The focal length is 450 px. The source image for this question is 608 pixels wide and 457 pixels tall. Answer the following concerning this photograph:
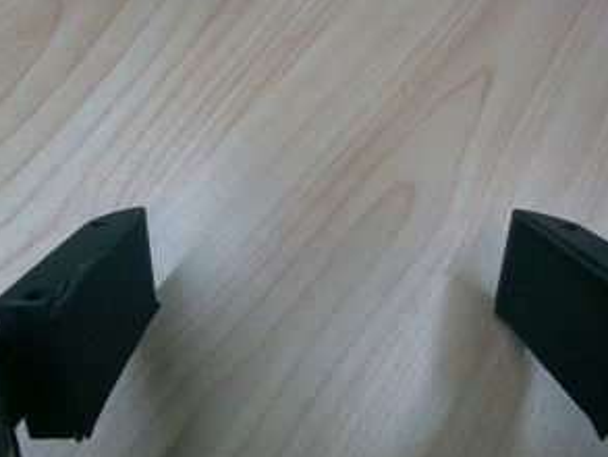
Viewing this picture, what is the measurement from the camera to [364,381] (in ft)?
0.314

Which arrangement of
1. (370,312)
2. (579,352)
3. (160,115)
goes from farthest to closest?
1. (160,115)
2. (370,312)
3. (579,352)

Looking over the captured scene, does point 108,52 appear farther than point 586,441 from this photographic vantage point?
Yes

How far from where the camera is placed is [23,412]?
0.062m

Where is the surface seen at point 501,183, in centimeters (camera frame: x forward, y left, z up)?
(11.9, -5.1, 1.2)

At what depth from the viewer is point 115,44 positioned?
13.7 cm

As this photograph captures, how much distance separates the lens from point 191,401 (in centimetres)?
9.3

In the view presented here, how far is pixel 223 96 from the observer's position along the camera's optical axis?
12.9 cm

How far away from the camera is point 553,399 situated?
0.313ft

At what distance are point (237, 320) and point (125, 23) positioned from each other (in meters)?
0.104

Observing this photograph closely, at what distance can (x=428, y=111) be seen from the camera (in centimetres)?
12.9

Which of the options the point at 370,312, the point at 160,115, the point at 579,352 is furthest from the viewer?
the point at 160,115

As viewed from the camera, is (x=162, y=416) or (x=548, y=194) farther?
(x=548, y=194)

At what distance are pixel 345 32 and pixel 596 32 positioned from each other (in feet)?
0.262

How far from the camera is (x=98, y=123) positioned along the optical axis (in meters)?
0.124

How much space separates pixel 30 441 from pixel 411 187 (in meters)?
0.100

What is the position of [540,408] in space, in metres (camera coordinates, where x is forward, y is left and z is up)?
(0.095, -0.049, -0.037)

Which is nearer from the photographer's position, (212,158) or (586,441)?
(586,441)

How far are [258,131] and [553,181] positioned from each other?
0.079 meters

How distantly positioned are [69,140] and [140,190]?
0.027 m

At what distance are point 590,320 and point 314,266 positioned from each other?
0.183ft

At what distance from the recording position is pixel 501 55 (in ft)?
0.457

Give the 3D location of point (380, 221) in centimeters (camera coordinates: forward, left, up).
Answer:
(11.3, -1.9, 0.2)
